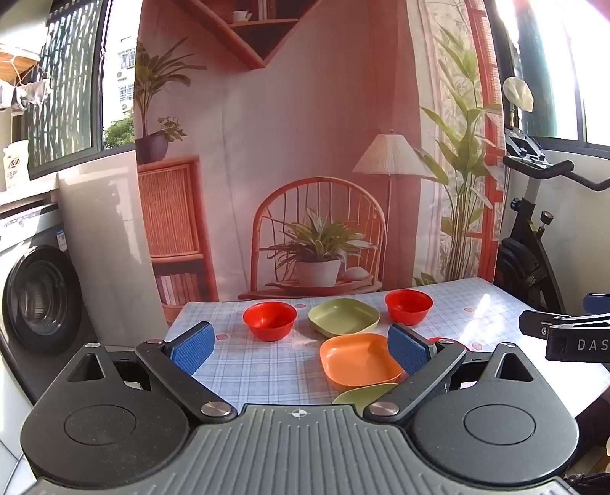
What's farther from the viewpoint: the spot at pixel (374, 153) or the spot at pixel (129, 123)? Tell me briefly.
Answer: The spot at pixel (129, 123), I'd say.
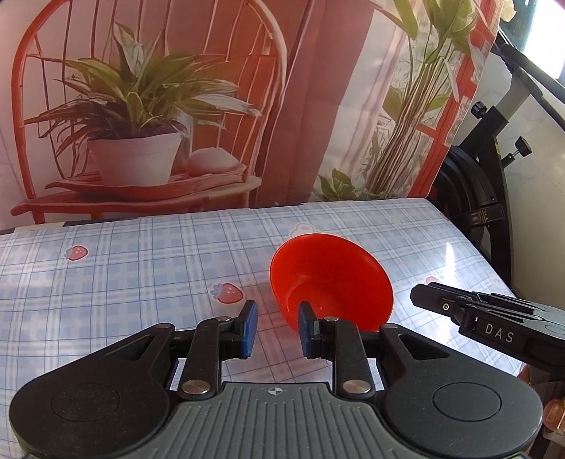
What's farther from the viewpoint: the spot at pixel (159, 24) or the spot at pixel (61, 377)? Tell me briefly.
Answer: The spot at pixel (159, 24), I'd say.
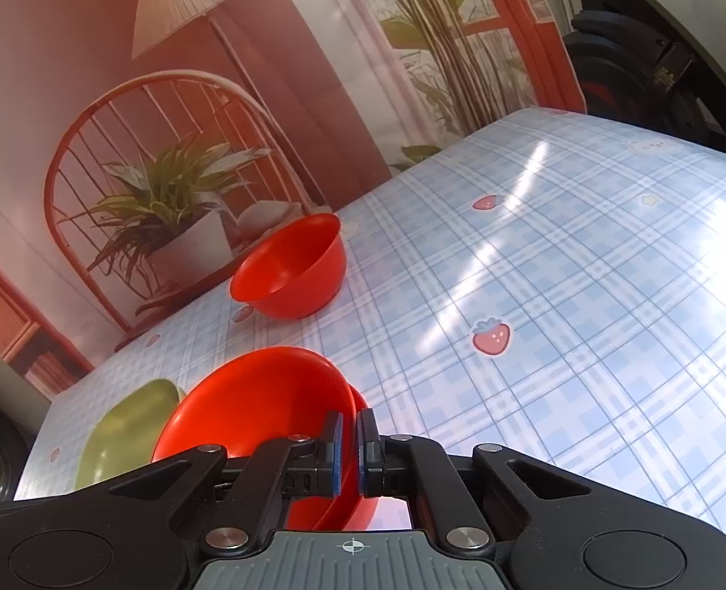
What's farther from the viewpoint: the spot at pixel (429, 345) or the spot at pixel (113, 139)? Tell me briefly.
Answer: The spot at pixel (113, 139), I'd say.
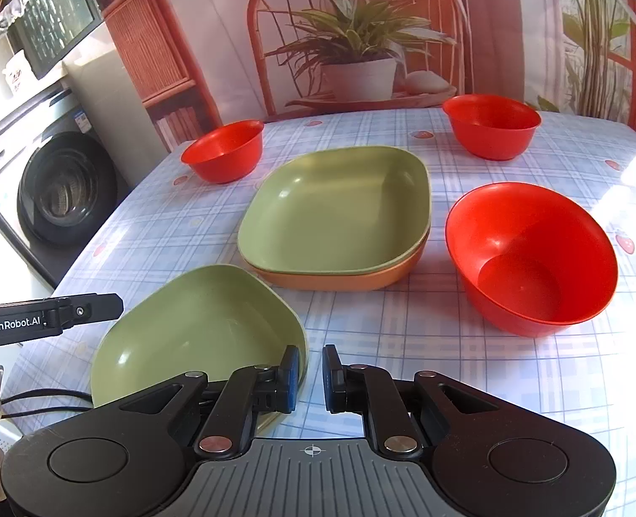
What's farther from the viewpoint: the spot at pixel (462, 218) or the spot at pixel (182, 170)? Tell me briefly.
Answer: The spot at pixel (182, 170), I'd say.
